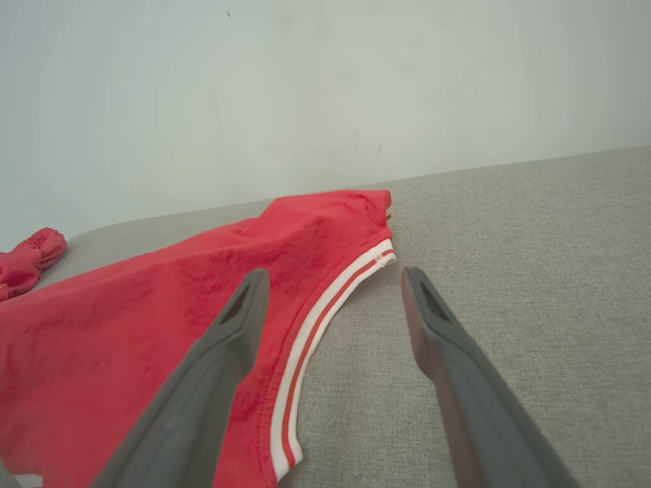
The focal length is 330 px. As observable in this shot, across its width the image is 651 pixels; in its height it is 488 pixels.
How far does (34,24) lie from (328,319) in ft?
2.559

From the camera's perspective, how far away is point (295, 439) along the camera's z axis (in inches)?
6.42

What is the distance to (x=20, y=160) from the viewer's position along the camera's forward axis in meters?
0.777

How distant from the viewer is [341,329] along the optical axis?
22.4 centimetres

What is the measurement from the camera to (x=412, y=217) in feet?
1.031

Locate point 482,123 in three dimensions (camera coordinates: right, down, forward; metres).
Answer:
(0.247, -0.189, 0.519)

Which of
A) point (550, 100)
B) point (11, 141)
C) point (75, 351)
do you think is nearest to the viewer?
point (75, 351)

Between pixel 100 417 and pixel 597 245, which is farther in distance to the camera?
pixel 597 245

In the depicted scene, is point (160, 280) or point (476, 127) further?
point (476, 127)

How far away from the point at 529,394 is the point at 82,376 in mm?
243

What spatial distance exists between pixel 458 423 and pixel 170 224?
48.1 cm

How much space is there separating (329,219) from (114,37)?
1.974 ft

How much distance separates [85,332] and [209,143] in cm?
51.5

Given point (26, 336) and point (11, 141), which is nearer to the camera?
point (26, 336)

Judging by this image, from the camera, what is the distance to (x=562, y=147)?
0.503 meters

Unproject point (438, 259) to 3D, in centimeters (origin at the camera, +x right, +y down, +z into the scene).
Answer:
(8.6, 1.2, 24.7)

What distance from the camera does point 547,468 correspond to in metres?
0.048

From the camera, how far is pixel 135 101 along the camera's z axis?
0.647m

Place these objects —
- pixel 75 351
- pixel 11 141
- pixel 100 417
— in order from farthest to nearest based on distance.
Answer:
pixel 11 141 > pixel 75 351 > pixel 100 417

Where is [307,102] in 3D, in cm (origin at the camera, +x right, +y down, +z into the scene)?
(-2.8, -23.3, 57.3)

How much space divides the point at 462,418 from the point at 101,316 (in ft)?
0.720

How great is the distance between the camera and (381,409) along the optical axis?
0.164 metres

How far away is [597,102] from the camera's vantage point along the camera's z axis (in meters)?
0.463
